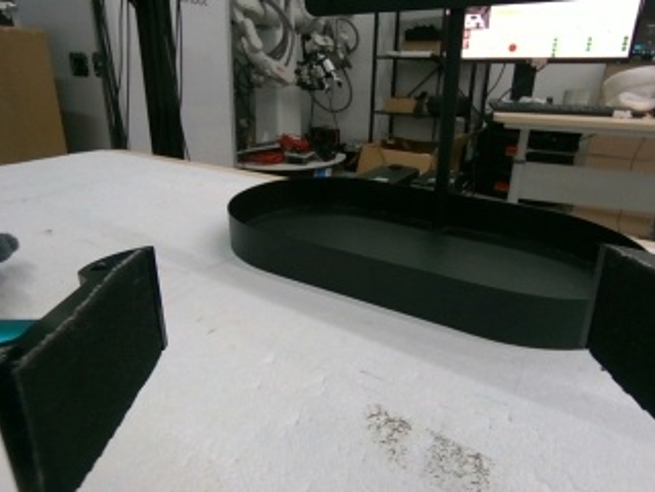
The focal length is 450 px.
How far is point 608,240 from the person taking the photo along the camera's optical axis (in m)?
0.31

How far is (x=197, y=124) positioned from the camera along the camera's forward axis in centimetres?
270.1

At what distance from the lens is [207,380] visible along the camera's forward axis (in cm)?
20.2

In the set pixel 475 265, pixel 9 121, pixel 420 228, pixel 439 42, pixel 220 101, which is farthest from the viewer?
pixel 439 42

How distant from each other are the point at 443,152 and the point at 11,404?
341 mm

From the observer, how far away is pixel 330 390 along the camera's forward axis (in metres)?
0.20

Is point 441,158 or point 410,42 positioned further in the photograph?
point 410,42

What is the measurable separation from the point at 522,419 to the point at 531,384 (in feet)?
0.08

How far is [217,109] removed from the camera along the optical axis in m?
2.79

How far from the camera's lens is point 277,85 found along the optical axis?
10.429 feet

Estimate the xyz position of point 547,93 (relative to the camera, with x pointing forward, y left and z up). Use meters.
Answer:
(2.721, -1.350, 0.936)

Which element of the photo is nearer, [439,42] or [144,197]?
[144,197]

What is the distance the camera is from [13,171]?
566mm

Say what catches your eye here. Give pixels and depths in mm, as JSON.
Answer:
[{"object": "black oval tray", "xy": [424, 255], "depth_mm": 336}]

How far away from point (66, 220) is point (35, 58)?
197.4 centimetres

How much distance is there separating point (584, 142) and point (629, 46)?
1.821 ft

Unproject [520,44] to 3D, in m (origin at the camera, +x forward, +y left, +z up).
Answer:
(1.564, -0.683, 0.712)

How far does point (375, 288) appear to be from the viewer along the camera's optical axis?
262 mm
